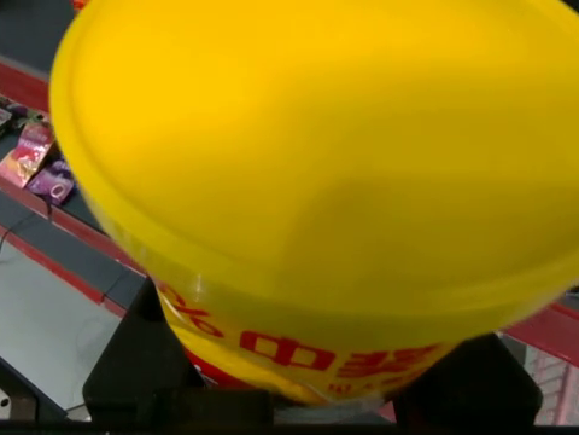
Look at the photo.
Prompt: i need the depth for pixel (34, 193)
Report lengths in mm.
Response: approx. 837 mm

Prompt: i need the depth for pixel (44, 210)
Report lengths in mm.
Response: approx. 853 mm

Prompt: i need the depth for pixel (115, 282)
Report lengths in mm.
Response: approx. 1127 mm

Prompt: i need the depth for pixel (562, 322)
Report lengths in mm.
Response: approx. 283 mm

